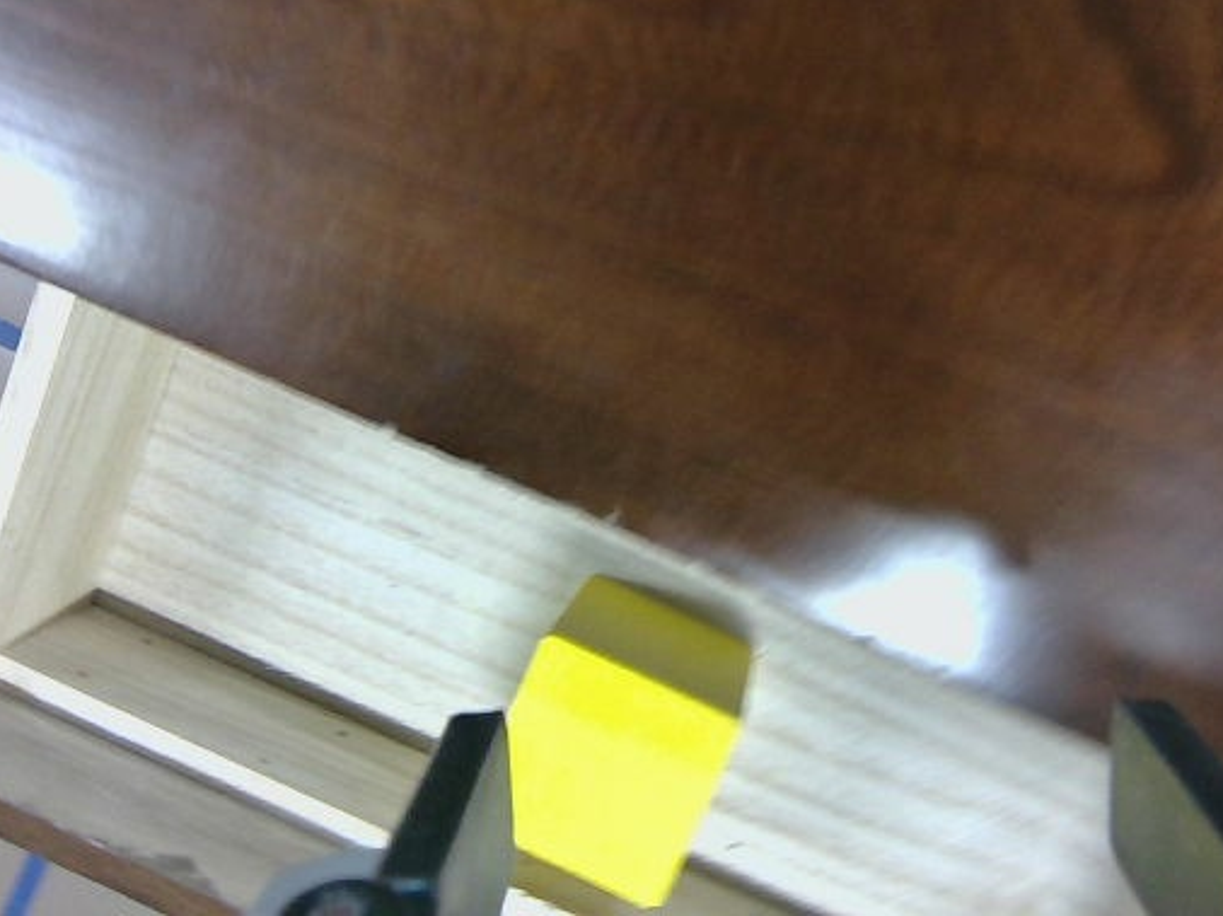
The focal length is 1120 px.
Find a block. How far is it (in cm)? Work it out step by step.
Pixel: (627, 709)
Endpoints: (519, 694), (717, 782)
Apparent size = sqrt((717 - 519)^2 + (782 - 694)^2) = 217 px
Real size: about 5.1 cm
Distance = focal length * real size / apparent size = 1120 * 5.1 / 217 = 26.3 cm
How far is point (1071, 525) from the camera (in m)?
0.207
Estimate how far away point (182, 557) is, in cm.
32.3
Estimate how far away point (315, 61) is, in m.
0.212
